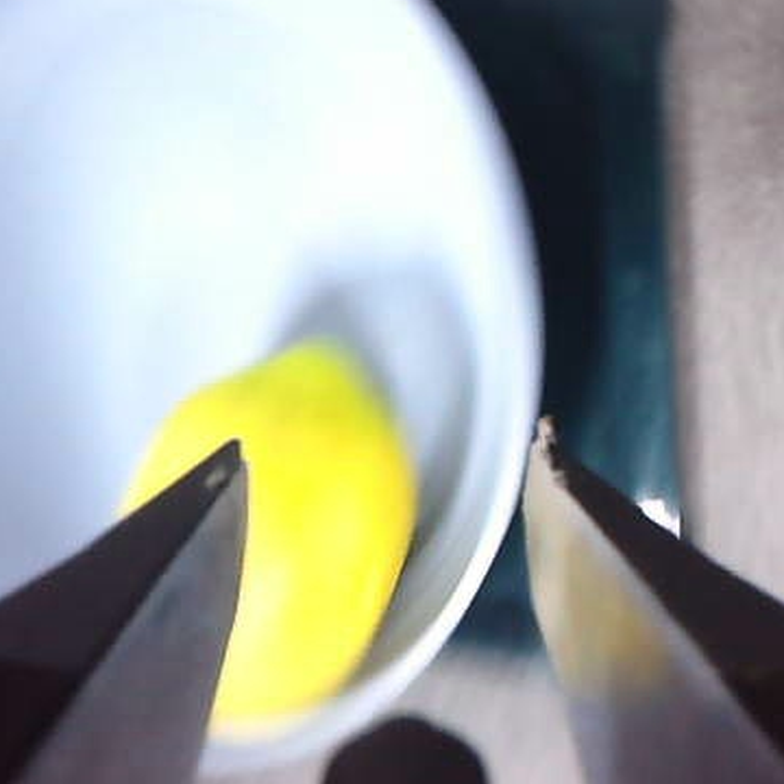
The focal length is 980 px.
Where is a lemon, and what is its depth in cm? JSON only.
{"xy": [297, 519], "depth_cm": 17.2}
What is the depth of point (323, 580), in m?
0.174
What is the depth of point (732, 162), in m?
0.176
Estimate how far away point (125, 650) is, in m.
0.085
